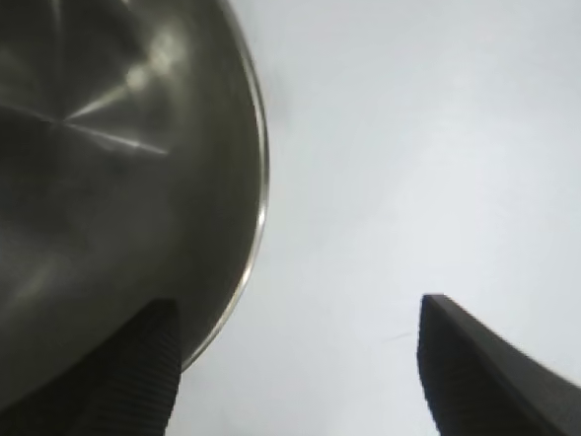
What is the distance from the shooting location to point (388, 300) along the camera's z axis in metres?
0.277

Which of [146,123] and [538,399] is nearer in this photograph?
[538,399]

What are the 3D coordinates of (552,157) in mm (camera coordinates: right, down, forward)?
(135, -31, 262)

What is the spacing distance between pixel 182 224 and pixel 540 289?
0.195 meters

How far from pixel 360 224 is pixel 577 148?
0.117 meters

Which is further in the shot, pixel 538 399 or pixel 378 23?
pixel 378 23

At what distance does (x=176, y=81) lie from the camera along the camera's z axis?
232 mm

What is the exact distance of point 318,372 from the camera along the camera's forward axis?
0.285 m

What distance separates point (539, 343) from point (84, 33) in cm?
28.5

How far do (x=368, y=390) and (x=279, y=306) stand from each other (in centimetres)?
7.1

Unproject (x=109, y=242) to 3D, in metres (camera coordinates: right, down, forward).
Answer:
(-0.089, 0.012, 0.250)

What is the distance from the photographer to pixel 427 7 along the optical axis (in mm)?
242

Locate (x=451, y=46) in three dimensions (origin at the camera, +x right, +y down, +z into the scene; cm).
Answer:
(7.9, -8.4, 24.7)

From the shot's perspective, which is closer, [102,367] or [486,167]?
[102,367]

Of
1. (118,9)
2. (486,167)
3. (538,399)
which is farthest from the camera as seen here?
(486,167)

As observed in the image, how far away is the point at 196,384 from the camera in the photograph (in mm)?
284

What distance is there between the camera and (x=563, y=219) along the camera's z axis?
27.1cm

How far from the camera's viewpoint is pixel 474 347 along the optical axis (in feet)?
0.304

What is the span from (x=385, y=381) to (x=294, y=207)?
4.43 inches

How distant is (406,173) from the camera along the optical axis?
0.261 metres

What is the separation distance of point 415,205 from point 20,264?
0.197 meters

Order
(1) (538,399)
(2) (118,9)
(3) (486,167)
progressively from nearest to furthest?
(1) (538,399) < (2) (118,9) < (3) (486,167)

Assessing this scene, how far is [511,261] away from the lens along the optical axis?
275mm
